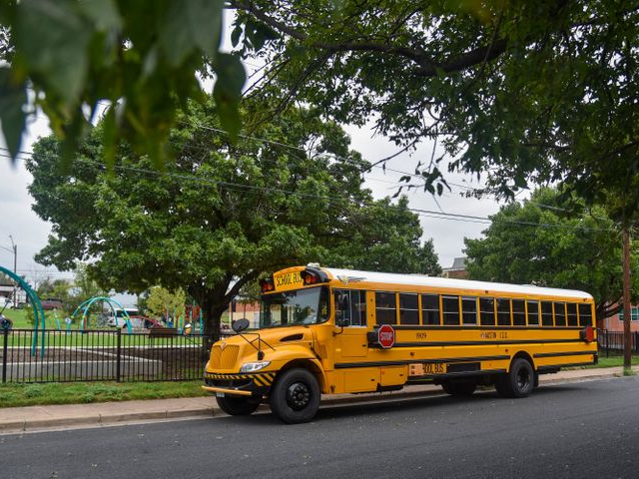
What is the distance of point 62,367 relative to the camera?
15977 millimetres

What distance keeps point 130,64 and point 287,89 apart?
8371 mm

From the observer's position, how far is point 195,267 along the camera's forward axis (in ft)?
51.2

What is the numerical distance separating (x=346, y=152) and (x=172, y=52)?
1881 cm

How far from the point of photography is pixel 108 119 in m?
1.48

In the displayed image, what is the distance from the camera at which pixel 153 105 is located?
159cm

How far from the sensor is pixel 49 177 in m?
20.6

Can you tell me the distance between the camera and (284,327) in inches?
464

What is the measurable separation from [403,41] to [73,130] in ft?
25.8

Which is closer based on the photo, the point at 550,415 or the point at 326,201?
the point at 550,415

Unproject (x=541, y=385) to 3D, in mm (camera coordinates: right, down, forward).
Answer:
(6525, 4307, 18420)

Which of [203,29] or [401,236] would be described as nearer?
[203,29]

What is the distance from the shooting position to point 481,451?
333 inches

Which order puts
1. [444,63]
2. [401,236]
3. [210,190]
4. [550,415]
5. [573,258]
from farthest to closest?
[573,258]
[401,236]
[210,190]
[550,415]
[444,63]

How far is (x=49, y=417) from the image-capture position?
10.4 m

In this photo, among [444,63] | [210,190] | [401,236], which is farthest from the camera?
[401,236]

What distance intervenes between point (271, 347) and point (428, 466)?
4102 millimetres

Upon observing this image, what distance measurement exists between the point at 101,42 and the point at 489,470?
288 inches

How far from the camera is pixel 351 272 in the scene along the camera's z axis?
38.9 ft

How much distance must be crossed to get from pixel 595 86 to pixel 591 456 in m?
4.79

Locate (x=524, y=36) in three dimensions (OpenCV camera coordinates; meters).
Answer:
(2.16, -2.14, 6.58)

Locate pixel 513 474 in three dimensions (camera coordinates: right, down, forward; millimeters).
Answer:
(2236, 2714, 7203)
